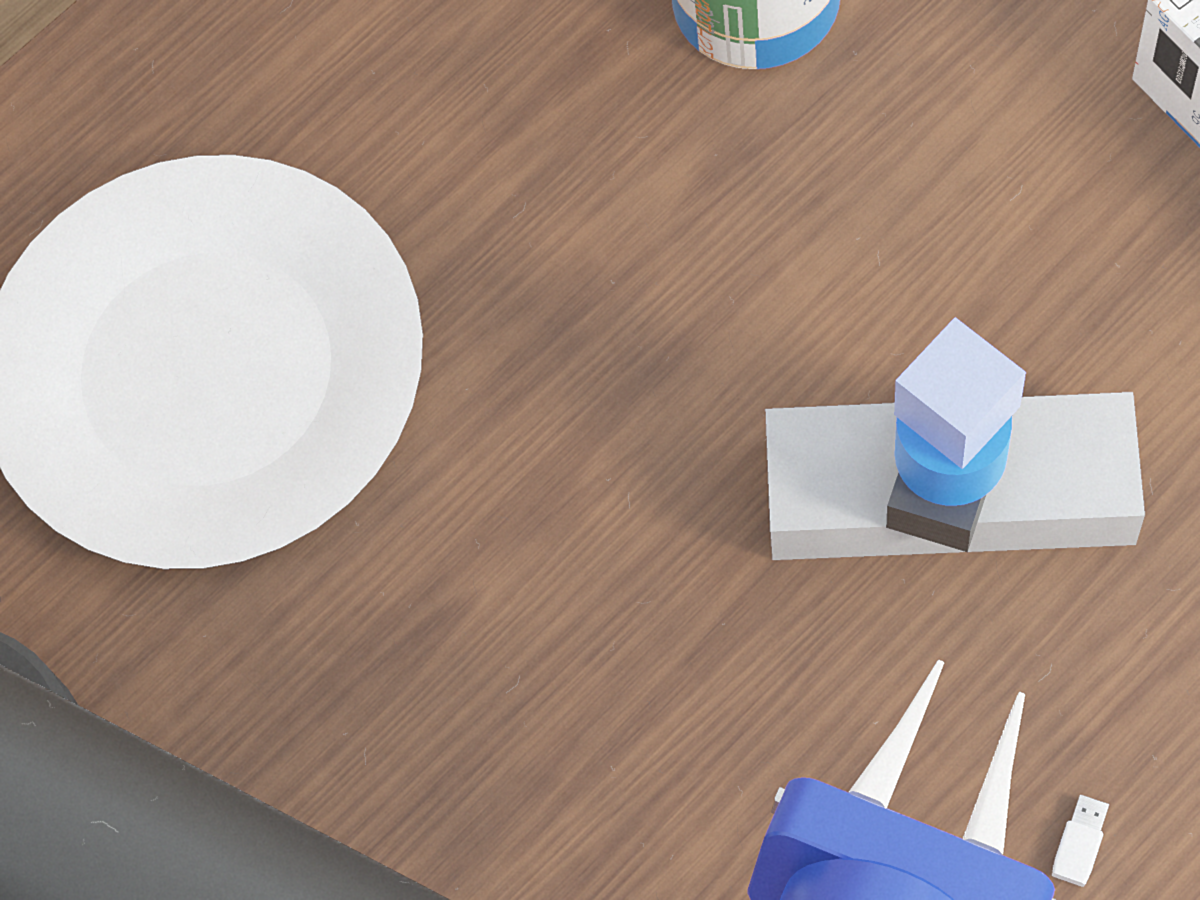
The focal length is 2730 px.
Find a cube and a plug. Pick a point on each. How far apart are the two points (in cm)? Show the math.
Cube: pixel (958, 393), depth ~ 103.3 cm
Plug: pixel (1080, 841), depth ~ 109.2 cm
Gap across the image ~ 18.7 cm
Depth gap = 109.2 - 103.3 = 5.9 cm
Straight-line distance = sqrt(gap across the image**2 + depth gap**2) = sqrt(18.7**2 + 5.9**2) = 19.6 cm
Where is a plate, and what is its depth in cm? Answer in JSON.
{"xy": [204, 361], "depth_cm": 120.4}
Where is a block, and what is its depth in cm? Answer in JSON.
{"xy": [1030, 506], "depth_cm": 111.5}
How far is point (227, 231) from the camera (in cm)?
122.3
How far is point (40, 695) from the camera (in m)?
0.892
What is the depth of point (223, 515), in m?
1.169
